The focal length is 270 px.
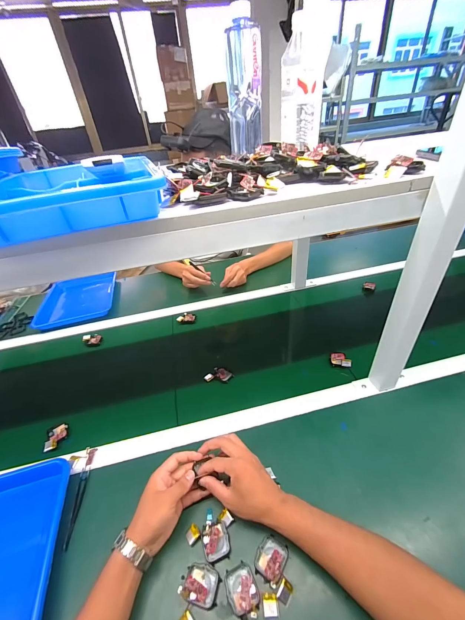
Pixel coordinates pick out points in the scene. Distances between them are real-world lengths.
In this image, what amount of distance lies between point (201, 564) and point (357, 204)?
1.778 ft

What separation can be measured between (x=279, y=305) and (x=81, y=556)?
816 mm

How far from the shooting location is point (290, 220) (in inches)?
13.71

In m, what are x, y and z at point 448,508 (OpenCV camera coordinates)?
(0.321, 0.295, 0.394)

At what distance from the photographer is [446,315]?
1.563m

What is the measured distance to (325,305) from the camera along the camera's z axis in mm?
913

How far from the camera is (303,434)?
0.510 meters

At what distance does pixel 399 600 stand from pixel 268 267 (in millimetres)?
855

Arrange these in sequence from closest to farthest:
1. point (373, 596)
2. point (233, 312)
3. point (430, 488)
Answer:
point (373, 596), point (430, 488), point (233, 312)

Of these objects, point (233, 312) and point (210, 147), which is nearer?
point (210, 147)

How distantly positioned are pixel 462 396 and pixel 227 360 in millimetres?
891

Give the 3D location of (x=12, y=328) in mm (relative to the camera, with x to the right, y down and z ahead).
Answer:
(-701, 59, 845)

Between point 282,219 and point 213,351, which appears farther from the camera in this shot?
point 213,351

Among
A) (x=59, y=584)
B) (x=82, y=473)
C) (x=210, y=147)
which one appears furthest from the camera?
(x=210, y=147)

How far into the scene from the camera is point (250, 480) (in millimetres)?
380

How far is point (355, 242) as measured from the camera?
41.96 inches

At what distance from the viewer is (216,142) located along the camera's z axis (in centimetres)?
81.5

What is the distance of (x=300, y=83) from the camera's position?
509 millimetres

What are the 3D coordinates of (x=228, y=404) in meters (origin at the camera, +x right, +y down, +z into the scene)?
(-0.008, 0.215, 0.601)

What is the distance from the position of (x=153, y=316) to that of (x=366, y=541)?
2.323 feet

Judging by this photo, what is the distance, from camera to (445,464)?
0.435m

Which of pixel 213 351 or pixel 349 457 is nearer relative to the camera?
pixel 349 457

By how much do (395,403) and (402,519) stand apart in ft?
0.602
